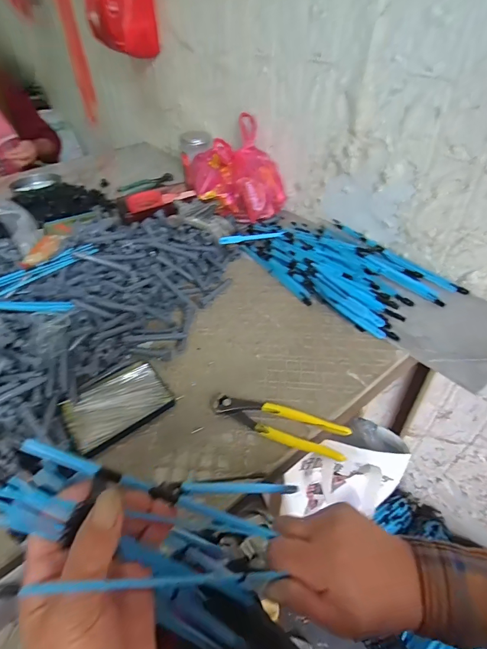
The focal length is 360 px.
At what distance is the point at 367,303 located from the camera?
561 mm

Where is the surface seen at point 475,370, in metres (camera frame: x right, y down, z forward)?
(0.312, 0.062, 0.482)

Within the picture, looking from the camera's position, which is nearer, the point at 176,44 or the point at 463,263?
the point at 463,263

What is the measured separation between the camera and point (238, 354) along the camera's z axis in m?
0.53

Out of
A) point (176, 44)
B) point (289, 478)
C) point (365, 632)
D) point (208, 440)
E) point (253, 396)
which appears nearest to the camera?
point (365, 632)

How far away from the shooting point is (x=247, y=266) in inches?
28.20

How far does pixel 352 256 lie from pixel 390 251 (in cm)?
9.2

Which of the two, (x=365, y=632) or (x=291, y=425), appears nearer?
(x=365, y=632)

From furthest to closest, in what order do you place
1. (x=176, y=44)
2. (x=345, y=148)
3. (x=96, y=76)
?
(x=96, y=76) > (x=176, y=44) > (x=345, y=148)

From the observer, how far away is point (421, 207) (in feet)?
1.98

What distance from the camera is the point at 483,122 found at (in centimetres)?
48.6

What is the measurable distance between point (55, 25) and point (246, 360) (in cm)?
175.0

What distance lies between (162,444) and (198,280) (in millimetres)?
318

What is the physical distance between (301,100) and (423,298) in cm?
45.4

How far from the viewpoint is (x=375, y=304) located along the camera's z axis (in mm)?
557

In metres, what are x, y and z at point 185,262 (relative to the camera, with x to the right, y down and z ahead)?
(-0.107, -0.115, 0.662)

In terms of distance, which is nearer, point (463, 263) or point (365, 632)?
point (365, 632)

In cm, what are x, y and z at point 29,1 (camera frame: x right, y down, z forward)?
(-88.6, -133.5, 148.0)

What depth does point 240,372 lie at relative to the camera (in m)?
0.51

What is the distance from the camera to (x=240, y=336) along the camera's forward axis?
0.56 metres

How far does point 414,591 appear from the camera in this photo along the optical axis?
0.25 meters

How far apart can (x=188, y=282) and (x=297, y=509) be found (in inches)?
21.32

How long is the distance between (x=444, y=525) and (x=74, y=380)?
936mm
